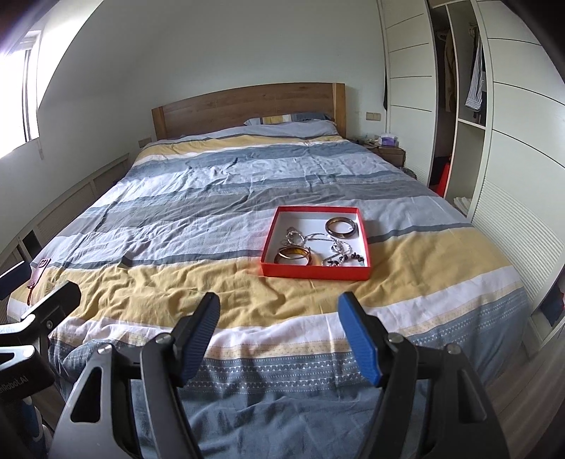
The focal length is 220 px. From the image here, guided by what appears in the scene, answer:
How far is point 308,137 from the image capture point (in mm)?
1544

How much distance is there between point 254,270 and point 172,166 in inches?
44.30

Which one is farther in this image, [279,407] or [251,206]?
[251,206]

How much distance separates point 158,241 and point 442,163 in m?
1.923

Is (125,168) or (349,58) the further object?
(125,168)

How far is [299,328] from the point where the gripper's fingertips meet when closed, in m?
0.190

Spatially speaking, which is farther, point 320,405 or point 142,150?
point 142,150

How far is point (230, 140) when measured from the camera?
4.830 feet

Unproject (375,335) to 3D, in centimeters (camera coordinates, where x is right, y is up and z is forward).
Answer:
(4.0, -4.1, 7.6)

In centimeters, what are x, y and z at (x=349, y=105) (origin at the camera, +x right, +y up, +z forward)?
(68.5, 128.6, 174.1)

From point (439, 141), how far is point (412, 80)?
0.585 metres

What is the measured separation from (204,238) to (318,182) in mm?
459

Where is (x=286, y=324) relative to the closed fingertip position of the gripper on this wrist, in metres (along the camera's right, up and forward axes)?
(0.010, -0.090, 0.171)

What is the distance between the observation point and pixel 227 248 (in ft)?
1.597

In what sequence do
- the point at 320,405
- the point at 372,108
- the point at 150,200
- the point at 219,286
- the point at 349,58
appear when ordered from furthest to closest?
the point at 372,108 > the point at 349,58 > the point at 150,200 > the point at 219,286 > the point at 320,405

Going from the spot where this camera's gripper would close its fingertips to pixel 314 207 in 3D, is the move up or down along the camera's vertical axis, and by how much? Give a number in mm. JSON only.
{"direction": "up", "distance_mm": 113}

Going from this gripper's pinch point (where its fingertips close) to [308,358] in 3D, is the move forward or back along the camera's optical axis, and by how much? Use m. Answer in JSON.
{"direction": "forward", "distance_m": 0.122}

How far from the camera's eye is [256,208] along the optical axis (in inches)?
24.93

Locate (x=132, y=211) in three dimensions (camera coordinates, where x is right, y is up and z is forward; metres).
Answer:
(-0.573, 0.103, 0.704)

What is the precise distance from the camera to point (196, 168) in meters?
1.111

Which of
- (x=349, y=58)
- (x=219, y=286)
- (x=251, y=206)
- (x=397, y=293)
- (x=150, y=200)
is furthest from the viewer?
(x=349, y=58)

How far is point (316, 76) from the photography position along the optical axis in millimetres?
1582

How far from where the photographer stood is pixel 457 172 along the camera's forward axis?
1.157 metres

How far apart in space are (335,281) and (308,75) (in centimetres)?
197.9

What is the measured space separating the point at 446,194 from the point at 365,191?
1157mm

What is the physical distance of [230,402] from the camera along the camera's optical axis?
219mm

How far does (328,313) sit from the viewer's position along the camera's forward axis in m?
0.323
